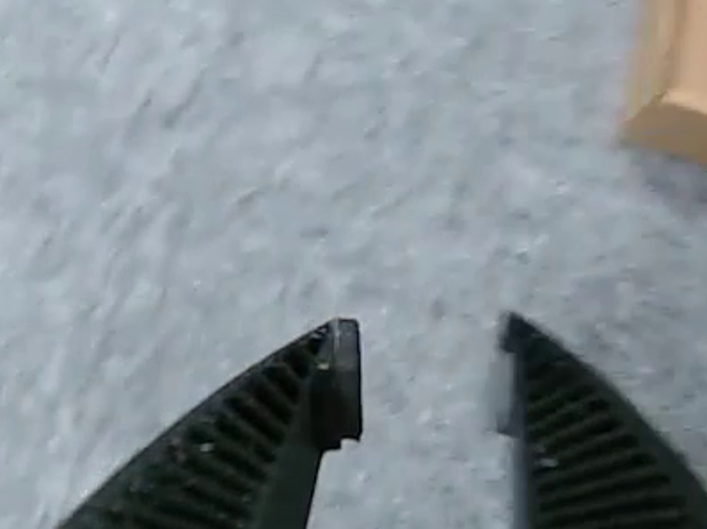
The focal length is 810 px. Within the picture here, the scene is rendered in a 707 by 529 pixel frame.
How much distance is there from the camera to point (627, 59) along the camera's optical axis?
293 millimetres

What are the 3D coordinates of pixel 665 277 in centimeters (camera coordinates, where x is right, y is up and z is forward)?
(10.7, -0.5, 27.3)

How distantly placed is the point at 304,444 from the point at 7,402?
17.6 cm

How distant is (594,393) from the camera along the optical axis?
0.352 ft

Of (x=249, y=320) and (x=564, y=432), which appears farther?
(x=249, y=320)

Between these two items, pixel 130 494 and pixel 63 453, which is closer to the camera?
pixel 130 494

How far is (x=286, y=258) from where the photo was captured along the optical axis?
10.66 inches

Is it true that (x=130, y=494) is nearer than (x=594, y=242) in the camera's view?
Yes

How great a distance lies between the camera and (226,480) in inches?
3.85

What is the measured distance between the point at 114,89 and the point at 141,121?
1.5 centimetres

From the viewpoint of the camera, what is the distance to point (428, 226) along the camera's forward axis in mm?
275

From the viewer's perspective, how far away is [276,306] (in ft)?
0.876

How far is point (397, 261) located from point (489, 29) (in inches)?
3.81

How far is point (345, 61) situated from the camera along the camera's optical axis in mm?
289

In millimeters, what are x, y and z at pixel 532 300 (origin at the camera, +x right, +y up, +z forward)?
(60, -12, 270)

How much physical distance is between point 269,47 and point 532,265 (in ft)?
0.400

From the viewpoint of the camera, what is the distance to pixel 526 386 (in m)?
0.110

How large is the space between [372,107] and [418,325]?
80mm

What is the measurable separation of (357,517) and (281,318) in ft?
0.216

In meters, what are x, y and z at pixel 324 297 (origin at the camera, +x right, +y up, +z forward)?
(-0.010, -0.011, 0.268)

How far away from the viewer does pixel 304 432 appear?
114 millimetres
